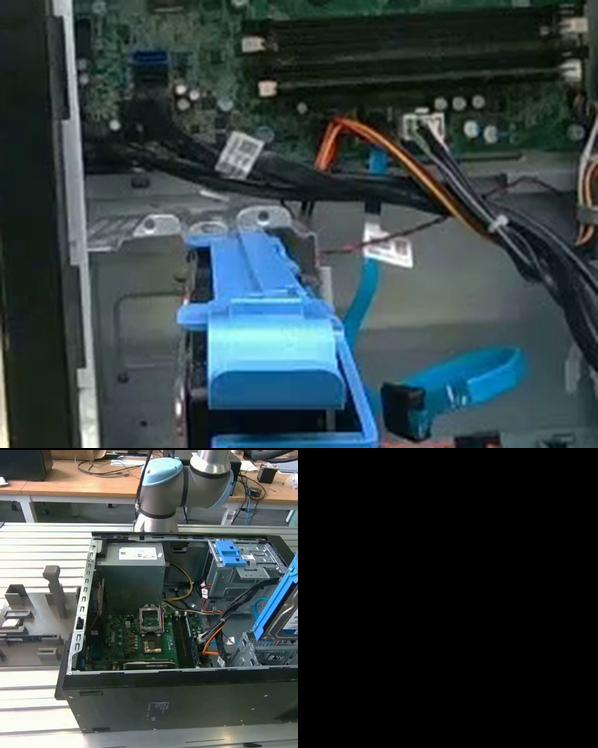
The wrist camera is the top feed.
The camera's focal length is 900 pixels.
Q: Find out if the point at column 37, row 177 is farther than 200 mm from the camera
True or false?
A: True
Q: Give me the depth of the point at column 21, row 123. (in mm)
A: 260 mm
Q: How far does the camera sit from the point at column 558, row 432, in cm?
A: 47.2 cm
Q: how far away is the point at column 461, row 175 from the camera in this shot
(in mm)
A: 387 mm
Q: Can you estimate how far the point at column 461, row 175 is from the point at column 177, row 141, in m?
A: 0.120 m
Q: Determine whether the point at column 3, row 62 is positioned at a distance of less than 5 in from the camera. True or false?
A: False
